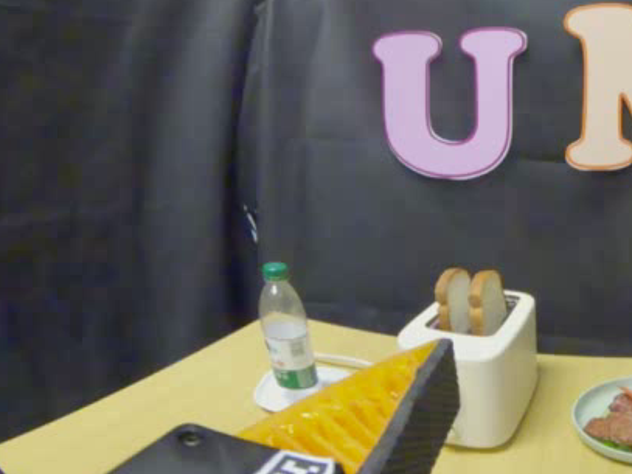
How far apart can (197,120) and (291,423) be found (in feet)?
3.389

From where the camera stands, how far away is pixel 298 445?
0.105m

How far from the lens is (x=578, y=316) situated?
0.784 metres

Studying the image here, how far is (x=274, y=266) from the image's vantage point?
65.6cm

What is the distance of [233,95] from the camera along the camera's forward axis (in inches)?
42.90

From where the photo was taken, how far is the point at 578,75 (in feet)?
2.277

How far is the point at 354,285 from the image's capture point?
104.0cm

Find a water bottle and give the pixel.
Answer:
(286,331)

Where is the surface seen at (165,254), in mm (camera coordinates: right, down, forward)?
(-348, 56, 1103)

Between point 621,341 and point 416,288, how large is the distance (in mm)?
390

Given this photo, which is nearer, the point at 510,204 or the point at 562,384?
the point at 562,384

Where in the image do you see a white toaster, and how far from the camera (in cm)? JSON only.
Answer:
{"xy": [483, 362], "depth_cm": 50.1}

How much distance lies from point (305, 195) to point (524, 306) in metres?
0.584

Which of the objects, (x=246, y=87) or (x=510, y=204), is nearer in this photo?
(x=510, y=204)

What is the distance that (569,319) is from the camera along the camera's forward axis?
31.30 inches

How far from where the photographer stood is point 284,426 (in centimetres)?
11.3

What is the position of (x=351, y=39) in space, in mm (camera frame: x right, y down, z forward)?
(46, -433, 945)

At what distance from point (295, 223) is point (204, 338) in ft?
1.261

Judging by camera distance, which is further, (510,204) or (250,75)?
(250,75)
